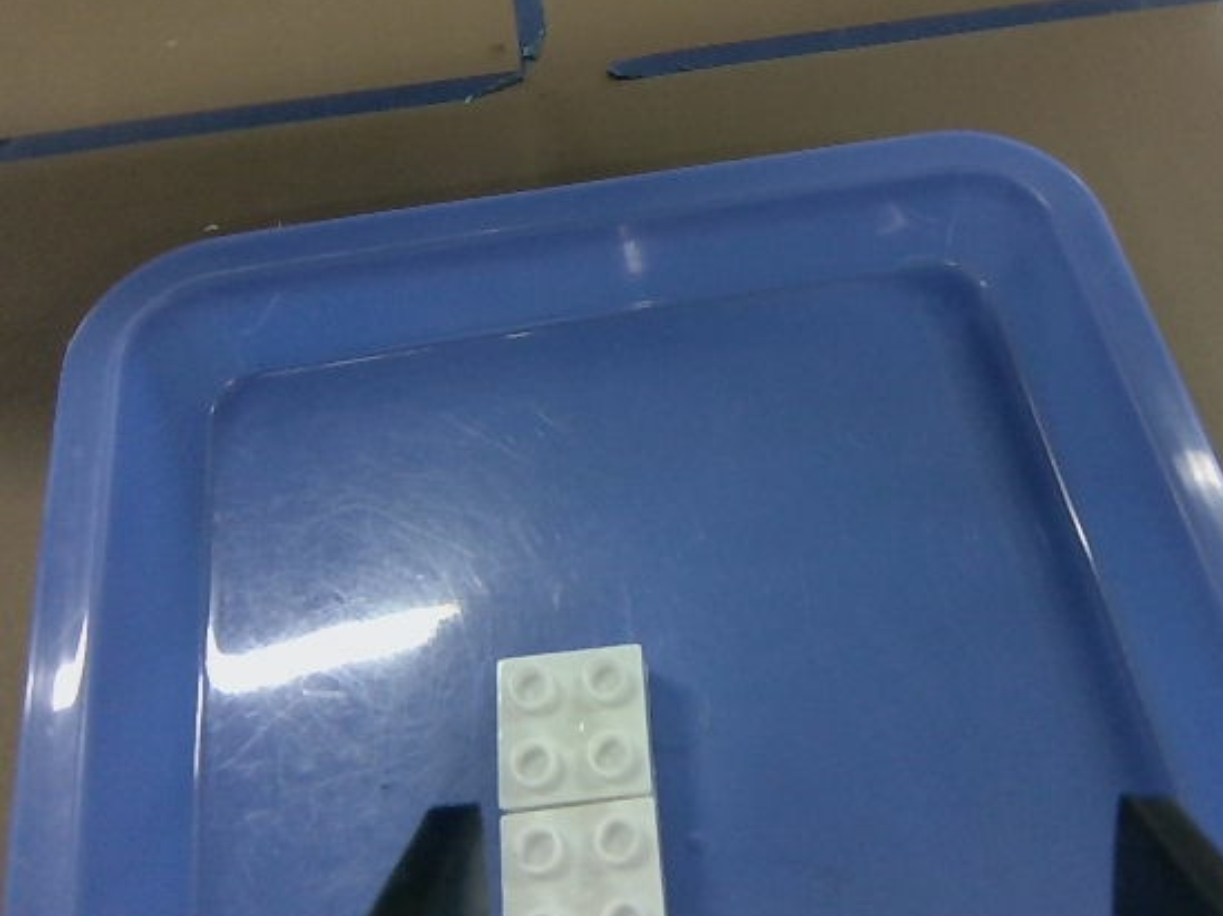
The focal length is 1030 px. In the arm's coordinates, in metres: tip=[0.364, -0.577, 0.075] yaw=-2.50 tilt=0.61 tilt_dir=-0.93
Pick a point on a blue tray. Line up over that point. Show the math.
Blue tray: pixel (829, 426)
Going straight down, the gripper lands at: (777, 886)
Gap right in the picture ≈ 0.017 m
Gap up in the picture ≈ 0.112 m
Picture right, in the arm's axes = (cos(yaw), sin(yaw)) = (cos(-2.50), sin(-2.50)) = (-0.801, -0.598)
Picture up, in the arm's axes = (-sin(yaw), cos(yaw)) = (0.598, -0.801)
Move = gap right * picture right + gap up * picture up = 0.017 * (-0.801, -0.598) + 0.112 * (0.598, -0.801) = (0.053, -0.100) m
Target = tip + move = (0.364, -0.577) + (0.053, -0.100) = (0.417, -0.677) m
Length of the move = sqrt(0.053^2 + (-0.100)^2) = 0.113 m
Lined up already (within 0.02 m)? 0.113 >= 0.02, so no
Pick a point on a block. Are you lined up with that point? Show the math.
Block: pixel (582, 868)
Going straight down, the gripper lands at: (777, 886)
Gap right in the picture ≈ -0.040 m
Gap up in the picture ≈ 0.002 m
Picture right, in the arm's axes = (cos(yaw), sin(yaw)) = (cos(-2.50), sin(-2.50)) = (-0.801, -0.598)
Picture up, in the arm's axes = (-sin(yaw), cos(yaw)) = (0.598, -0.801)
Move = gap right * picture right + gap up * picture up = -0.040 * (-0.801, -0.598) + 0.002 * (0.598, -0.801) = (0.033, 0.022) m
Target = tip + move = (0.364, -0.577) + (0.033, 0.022) = (0.397, -0.555) m
Length of the move = sqrt(0.033^2 + 0.022^2) = 0.040 m
Lined up (within 0.02 m)? 0.040 >= 0.02, so no
